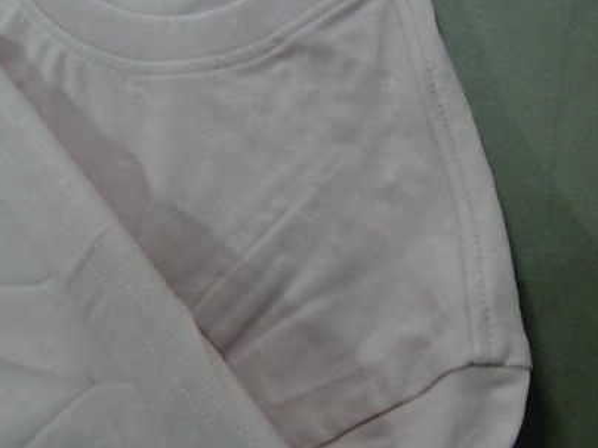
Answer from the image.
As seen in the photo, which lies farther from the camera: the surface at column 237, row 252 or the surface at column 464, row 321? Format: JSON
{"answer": "surface at column 237, row 252"}
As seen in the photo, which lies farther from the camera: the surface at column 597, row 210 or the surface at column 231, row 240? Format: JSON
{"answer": "surface at column 231, row 240"}
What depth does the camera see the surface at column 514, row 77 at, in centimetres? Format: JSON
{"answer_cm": 19.9}
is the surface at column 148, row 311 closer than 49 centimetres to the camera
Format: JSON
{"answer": true}
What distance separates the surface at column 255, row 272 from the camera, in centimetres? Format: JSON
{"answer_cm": 21.5}
